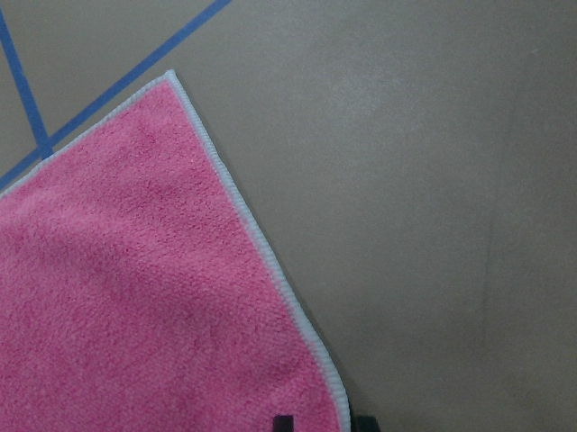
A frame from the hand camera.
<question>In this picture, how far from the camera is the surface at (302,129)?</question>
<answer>216 mm.</answer>
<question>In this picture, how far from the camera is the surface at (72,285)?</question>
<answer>229 mm.</answer>
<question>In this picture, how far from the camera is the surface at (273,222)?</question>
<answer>204 mm.</answer>
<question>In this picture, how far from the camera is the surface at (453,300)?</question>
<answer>166 mm.</answer>
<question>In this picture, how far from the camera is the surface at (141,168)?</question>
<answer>242 mm.</answer>
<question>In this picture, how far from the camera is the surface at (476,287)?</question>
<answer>164 mm.</answer>
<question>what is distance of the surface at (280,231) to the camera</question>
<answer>201 mm.</answer>
